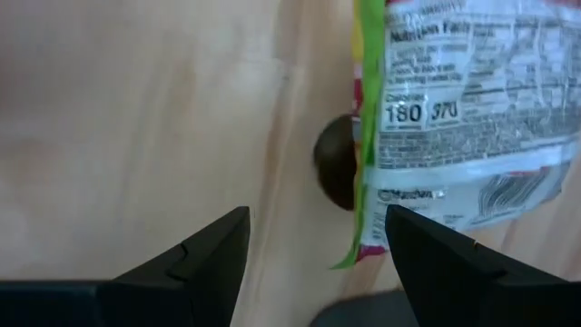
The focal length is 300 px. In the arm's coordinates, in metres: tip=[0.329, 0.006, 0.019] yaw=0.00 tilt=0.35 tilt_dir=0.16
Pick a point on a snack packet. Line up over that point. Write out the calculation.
Snack packet: at (467, 113)
Where the gripper would land: (290, 187)
Error right in the picture ≈ 0.048 m
Error up in the picture ≈ 0.038 m
Picture right, in the arm's axes = (cos(yaw), sin(yaw)) = (cos(0.00), sin(0.00)) = (1.000, 0.000)
Picture up, in the arm's axes = (-sin(yaw), cos(yaw)) = (0.000, 1.000)
Move = error right × picture right + error up × picture up = 0.048 × (1.000, 0.000) + 0.038 × (0.000, 1.000) = (0.048, 0.038) m
New position = tip + move = (0.329, 0.006) + (0.048, 0.038) = (0.377, 0.044) m
Distance to move = √(0.048² + 0.038²) = 0.061 m
Lined up to begin with (within 0.02 m)? 0.061 ≥ 0.02, so no
